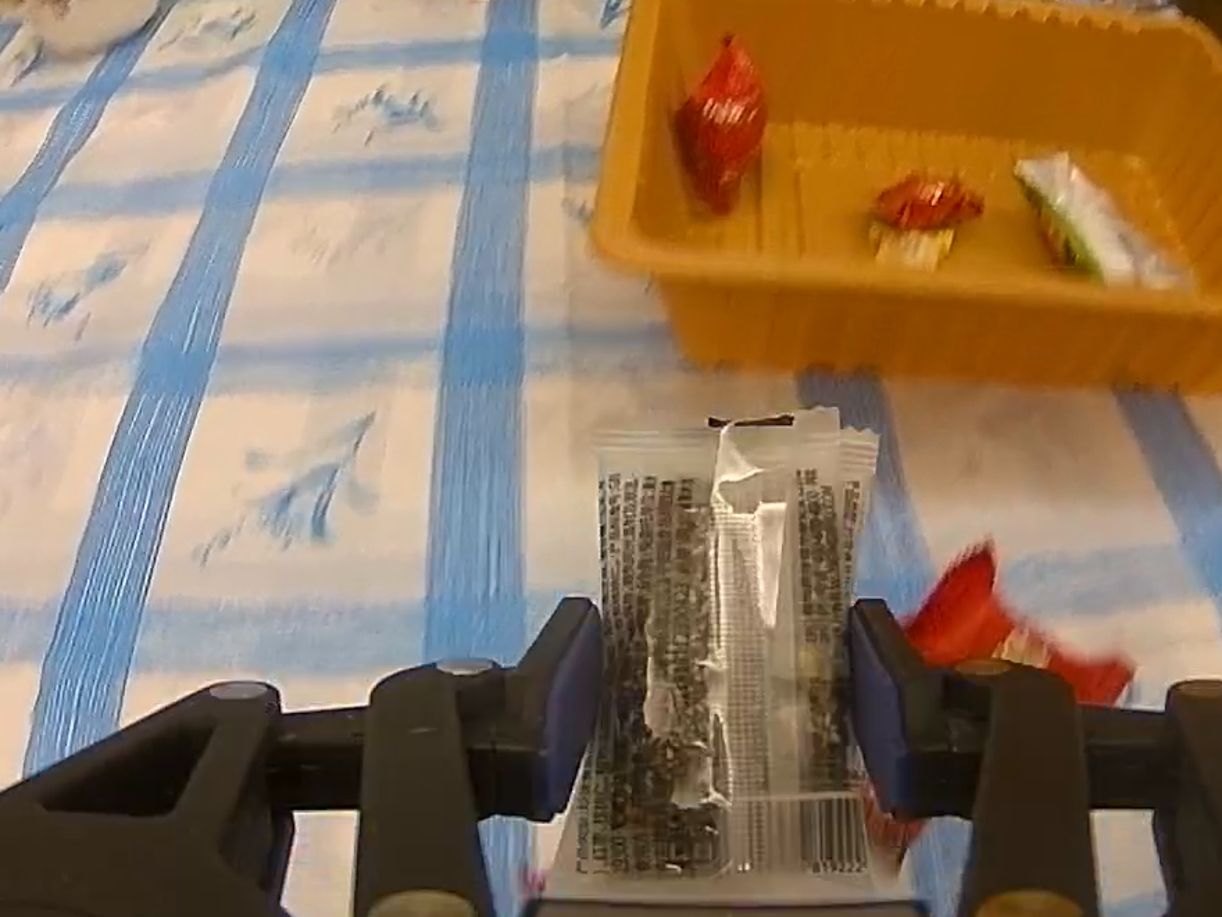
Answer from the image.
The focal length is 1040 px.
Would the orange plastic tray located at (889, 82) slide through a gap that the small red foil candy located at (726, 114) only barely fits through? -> no
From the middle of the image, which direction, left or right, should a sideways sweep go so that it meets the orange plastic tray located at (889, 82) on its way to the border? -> right
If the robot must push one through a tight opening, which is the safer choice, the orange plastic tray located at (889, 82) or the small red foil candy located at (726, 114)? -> the small red foil candy
